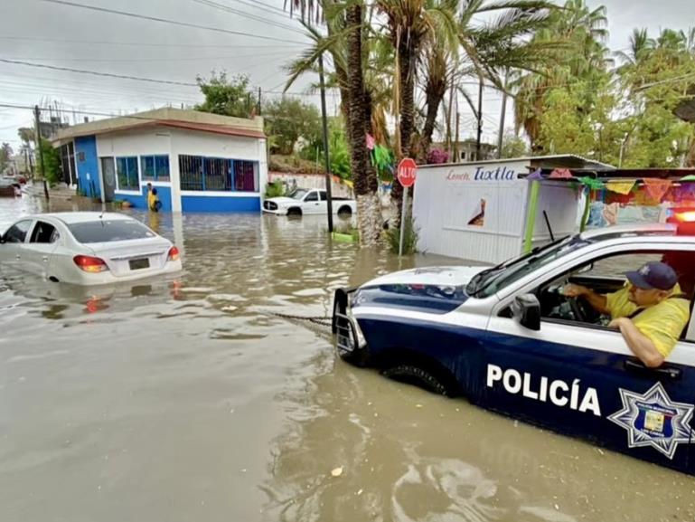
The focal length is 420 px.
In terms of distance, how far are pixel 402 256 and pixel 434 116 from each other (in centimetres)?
435

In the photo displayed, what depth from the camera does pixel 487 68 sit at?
11.0 meters

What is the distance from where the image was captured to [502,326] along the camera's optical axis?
111 inches

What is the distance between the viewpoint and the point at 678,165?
63.3ft

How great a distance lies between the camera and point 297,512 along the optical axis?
8.07 feet

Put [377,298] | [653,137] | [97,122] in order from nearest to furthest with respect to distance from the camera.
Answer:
[377,298]
[653,137]
[97,122]

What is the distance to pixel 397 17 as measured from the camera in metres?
10.2

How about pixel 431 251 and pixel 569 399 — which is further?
pixel 431 251

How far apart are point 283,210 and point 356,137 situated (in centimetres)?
1170

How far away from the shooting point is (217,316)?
6.18 meters

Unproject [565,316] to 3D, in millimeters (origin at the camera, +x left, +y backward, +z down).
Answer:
(-1558, -2916, 393)

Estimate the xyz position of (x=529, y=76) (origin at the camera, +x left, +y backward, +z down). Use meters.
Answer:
(-8.57, -19.33, -8.67)

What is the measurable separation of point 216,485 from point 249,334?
282cm

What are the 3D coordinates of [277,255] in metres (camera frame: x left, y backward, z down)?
(1.80, -11.20, -0.14)

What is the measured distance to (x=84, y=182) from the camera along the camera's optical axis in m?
29.7

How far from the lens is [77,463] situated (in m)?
2.96

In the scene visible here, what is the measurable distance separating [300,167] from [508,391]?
3318 centimetres

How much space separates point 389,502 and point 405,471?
0.94 feet

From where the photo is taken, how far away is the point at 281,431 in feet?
10.9

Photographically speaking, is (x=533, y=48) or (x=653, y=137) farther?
(x=653, y=137)

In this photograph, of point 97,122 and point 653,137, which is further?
point 97,122

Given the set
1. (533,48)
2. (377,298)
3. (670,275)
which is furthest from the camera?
(533,48)

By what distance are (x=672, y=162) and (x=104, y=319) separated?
21.7m
